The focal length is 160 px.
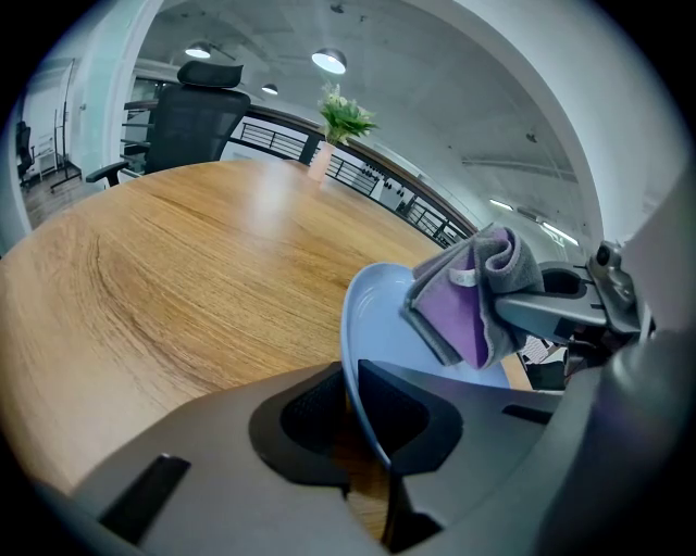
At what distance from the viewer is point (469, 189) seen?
424.3cm

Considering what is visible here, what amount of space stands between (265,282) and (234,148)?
4.88 m

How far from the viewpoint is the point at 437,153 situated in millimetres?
3823

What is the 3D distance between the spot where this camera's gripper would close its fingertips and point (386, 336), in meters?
0.05

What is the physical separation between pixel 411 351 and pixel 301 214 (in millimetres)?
253

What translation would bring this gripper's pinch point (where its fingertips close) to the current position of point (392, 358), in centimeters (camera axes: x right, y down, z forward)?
(3.2, 1.7, 2.5)

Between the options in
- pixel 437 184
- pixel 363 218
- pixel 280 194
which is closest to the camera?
pixel 280 194

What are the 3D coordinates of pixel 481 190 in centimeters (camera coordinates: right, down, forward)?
(434.9, -292.3, 407.0)

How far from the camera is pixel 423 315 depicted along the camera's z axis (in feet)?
0.51

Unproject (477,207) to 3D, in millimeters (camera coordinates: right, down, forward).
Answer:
(4503, -2499, 4521)

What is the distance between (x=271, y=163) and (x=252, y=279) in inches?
20.29

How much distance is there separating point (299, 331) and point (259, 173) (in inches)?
15.49

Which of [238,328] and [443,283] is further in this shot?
[443,283]

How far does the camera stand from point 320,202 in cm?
34.9

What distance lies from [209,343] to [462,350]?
210mm

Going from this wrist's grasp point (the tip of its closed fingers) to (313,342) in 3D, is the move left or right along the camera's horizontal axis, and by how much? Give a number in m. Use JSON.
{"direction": "left", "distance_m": 0.033}

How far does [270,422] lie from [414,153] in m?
6.00

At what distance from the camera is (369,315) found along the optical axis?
0.15 m

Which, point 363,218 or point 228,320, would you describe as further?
point 363,218

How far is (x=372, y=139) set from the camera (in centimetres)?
414.8

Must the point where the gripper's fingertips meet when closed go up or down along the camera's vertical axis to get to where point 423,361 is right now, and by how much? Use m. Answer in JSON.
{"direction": "down", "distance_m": 0.028}

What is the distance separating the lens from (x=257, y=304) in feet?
0.37

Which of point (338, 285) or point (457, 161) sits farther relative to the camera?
point (457, 161)

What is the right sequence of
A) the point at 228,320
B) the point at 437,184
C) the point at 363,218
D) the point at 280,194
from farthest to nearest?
the point at 437,184 → the point at 363,218 → the point at 280,194 → the point at 228,320

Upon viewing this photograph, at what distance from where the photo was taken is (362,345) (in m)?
0.13

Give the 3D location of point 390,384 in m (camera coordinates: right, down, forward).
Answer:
(0.022, 0.054, 0.074)

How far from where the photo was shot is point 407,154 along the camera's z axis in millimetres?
4185
